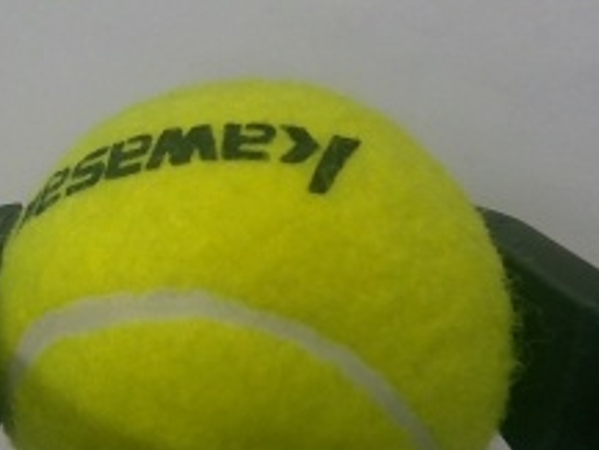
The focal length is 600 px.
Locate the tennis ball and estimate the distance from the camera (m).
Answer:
(244, 340), 0.058 m

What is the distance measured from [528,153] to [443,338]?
14.2cm

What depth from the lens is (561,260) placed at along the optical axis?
0.089 metres

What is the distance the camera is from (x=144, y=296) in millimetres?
58

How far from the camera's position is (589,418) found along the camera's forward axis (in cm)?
8.0

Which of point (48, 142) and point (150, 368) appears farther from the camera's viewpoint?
point (48, 142)

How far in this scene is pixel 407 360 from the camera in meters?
0.063

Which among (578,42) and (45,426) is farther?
(578,42)

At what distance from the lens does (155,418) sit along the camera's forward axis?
58mm

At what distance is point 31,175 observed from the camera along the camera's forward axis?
0.200 meters

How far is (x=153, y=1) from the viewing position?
23.5 centimetres

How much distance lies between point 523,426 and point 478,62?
15.1 centimetres

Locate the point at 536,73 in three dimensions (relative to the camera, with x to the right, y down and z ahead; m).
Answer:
(0.073, -0.047, 0.208)

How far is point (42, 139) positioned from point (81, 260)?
6.53 inches

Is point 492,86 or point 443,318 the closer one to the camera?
point 443,318

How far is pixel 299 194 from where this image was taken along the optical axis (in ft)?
0.208

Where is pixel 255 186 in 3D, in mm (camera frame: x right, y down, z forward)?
(-5, -4, 63)

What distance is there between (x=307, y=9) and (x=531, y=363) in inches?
6.87
